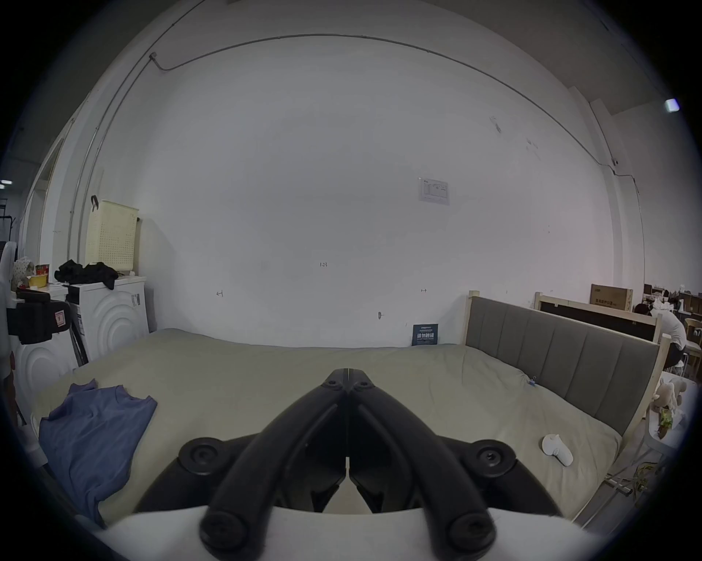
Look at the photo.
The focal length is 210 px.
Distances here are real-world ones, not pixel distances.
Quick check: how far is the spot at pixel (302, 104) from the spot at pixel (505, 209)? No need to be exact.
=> 165 cm.
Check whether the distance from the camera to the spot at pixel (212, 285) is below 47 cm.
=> No.
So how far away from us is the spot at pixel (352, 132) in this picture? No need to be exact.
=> 111 cm.
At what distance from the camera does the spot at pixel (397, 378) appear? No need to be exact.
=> 79 cm.
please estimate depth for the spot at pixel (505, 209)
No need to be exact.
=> 124 cm.
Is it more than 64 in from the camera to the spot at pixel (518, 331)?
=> No.
